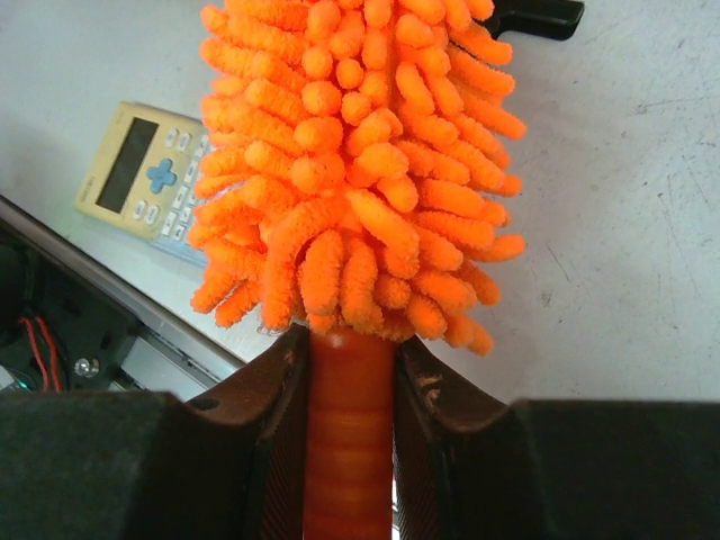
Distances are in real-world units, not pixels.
Input: Measure the straight-line distance from pixel (338, 36) to pixel (212, 395). Tell me briefly.
Output: My estimate is 91 mm.
Input: Measure the straight-line distance from pixel (28, 128) to pixel (451, 250). Tell me briefly.
Output: My estimate is 354 mm.
Input: Measure the straight-line distance from pixel (671, 96) to pixel (257, 386). Tell me briefly.
Output: My estimate is 229 mm.
Input: Please tell me the depth of pixel (671, 96) as seen from the camera. Tell me briefly.
Output: Its depth is about 206 mm.
Input: what depth is pixel (203, 377) at
Tell me briefly.
Output: Depth: 247 mm.
Input: Seen from the camera, which is farther off, pixel (212, 395) or pixel (451, 250)? Tell me briefly.
Output: Pixel (451, 250) is farther.
